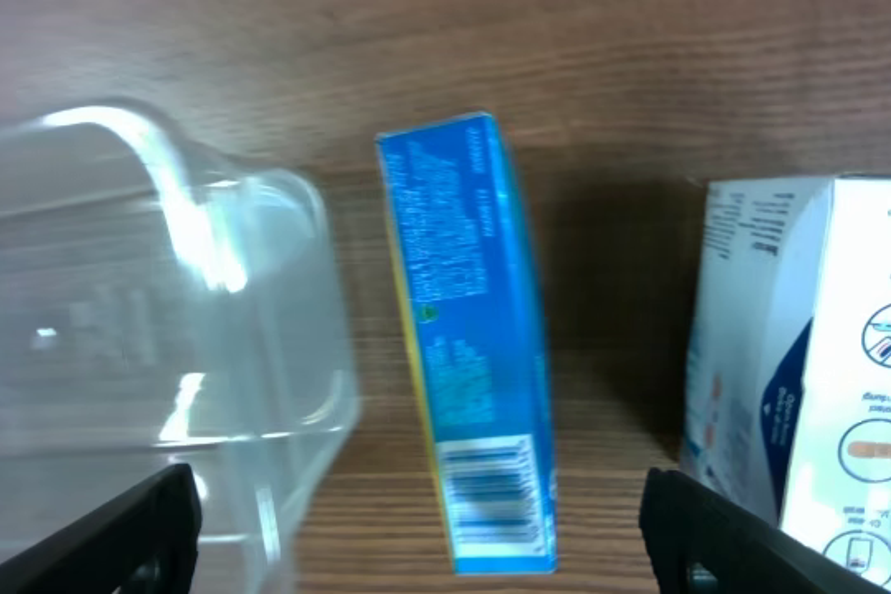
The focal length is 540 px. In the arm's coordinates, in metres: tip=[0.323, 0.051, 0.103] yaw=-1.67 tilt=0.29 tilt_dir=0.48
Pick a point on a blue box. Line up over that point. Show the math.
Blue box: pixel (474, 327)
Spot straight below the gripper: (459, 408)
Offset right in the image: about 0.003 m
Offset up in the image: about 0.021 m
Image right, in the arm's axes = (cos(yaw), sin(yaw)) = (cos(-1.67), sin(-1.67)) = (-0.099, -0.995)
Image up, in the arm's axes = (-sin(yaw), cos(yaw)) = (0.995, -0.099)
Move = offset right * image right + offset up * image up = 0.003 * (-0.099, -0.995) + 0.021 * (0.995, -0.099) = (0.021, -0.005) m
Goal = tip + move = (0.323, 0.051) + (0.021, -0.005) = (0.344, 0.046) m
Distance to move = sqrt(0.021^2 + (-0.005)^2) = 0.022 m
Lined up before moving (within 0.02 m)? 0.022 >= 0.02, so no
